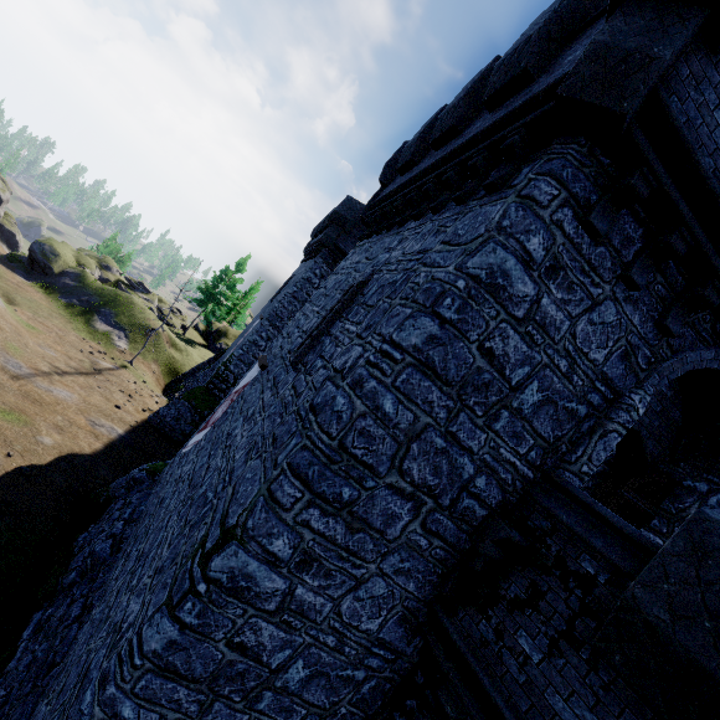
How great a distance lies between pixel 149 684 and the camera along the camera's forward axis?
16.1 feet

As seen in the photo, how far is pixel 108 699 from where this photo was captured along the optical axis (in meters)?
4.92

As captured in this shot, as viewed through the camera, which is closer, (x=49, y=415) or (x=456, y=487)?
(x=456, y=487)

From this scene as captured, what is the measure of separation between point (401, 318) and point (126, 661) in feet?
18.4

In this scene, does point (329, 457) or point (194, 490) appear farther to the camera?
point (194, 490)

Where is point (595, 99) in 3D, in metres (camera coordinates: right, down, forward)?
(2.71, -2.99, 4.54)

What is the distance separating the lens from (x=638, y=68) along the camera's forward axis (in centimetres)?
435

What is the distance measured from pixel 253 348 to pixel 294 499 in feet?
65.3

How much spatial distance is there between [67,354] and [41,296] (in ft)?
34.3

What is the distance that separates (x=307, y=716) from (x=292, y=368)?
5653mm

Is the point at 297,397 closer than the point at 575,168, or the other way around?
the point at 575,168

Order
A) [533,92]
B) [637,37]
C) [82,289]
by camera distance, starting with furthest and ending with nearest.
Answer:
[82,289] → [533,92] → [637,37]

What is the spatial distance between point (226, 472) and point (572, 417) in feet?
18.8

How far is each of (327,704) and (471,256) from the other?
6.52 metres

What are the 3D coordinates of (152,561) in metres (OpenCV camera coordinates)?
(-3.61, 3.51, 6.95)

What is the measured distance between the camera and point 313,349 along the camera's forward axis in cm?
821

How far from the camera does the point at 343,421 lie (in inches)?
195

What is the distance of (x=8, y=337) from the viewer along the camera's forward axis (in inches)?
775

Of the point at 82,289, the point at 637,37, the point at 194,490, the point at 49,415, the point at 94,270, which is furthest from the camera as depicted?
the point at 94,270

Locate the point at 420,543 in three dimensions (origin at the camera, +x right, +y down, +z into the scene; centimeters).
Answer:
(84, 253, 546)

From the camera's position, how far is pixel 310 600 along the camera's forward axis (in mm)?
5221

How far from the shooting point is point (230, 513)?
5470 mm

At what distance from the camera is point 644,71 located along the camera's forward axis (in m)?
4.32
